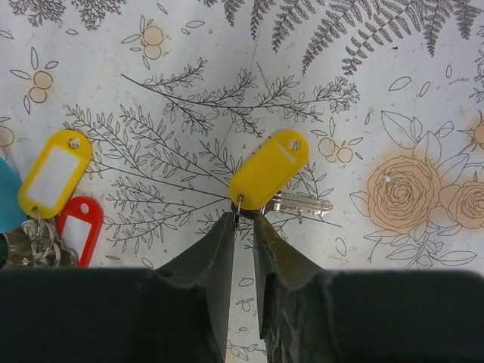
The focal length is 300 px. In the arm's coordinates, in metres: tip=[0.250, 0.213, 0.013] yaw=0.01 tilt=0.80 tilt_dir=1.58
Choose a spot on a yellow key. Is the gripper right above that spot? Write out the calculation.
Yellow key: pixel (276, 162)
Spot straight below the gripper: (243, 219)
Error right in the image ≈ 0.017 m
Error up in the image ≈ 0.030 m
Image right, in the arm's axes = (cos(yaw), sin(yaw)) = (cos(0.01), sin(0.01)) = (1.000, 0.010)
Image up, in the arm's axes = (-sin(yaw), cos(yaw)) = (-0.010, 1.000)
Move = error right · image right + error up · image up = 0.017 · (1.000, 0.010) + 0.030 · (-0.010, 1.000) = (0.017, 0.030) m
Target = tip + move = (0.250, 0.213) + (0.017, 0.030) = (0.267, 0.243) m
Distance to move = √(0.017² + 0.030²) = 0.034 m
Lined up (within 0.02 m)? 0.034 ≥ 0.02, so no
